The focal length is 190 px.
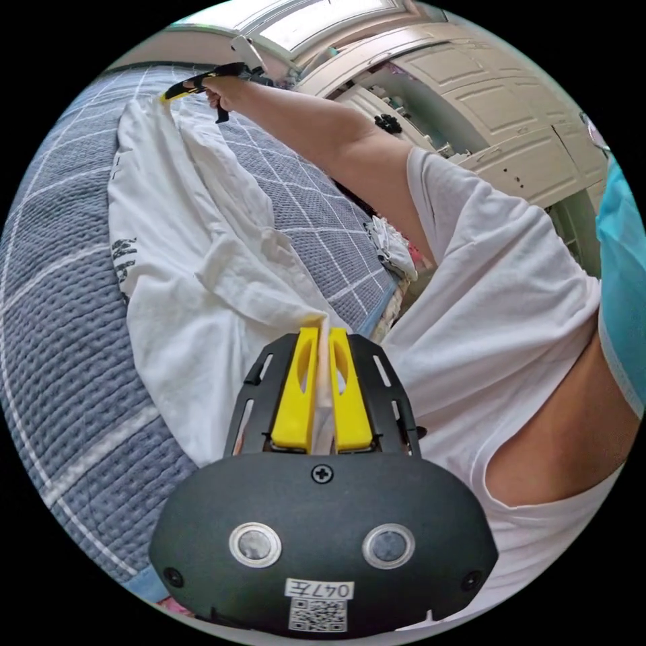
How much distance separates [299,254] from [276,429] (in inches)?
12.54

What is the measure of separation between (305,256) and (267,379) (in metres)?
0.304

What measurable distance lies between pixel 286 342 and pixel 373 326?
0.355 m

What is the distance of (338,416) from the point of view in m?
0.070

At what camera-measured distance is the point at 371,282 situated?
20.77 inches

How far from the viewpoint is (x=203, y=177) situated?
0.585 ft

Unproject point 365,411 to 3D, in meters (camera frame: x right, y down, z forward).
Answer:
(0.016, 0.034, 0.072)

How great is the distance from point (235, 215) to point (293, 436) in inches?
10.55

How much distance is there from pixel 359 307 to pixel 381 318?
12.3 centimetres

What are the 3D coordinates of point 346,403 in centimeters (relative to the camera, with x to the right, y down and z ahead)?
(0.8, 3.1, 7.5)

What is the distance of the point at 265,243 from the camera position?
23.9 centimetres

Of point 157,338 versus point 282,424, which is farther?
point 157,338

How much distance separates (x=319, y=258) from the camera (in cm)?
37.5

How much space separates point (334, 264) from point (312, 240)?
2.80 inches

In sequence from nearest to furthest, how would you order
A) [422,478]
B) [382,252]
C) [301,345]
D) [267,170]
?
[422,478]
[301,345]
[267,170]
[382,252]

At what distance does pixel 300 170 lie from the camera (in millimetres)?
488

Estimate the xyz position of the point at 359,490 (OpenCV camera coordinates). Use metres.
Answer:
(0.009, 0.046, 0.041)

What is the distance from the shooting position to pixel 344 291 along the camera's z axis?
0.394m

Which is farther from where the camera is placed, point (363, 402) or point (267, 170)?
point (267, 170)

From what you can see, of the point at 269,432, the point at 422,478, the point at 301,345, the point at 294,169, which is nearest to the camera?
the point at 422,478

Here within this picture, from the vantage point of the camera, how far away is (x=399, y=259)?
26.77 inches

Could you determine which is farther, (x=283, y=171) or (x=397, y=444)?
(x=283, y=171)

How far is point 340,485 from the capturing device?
0.043 meters
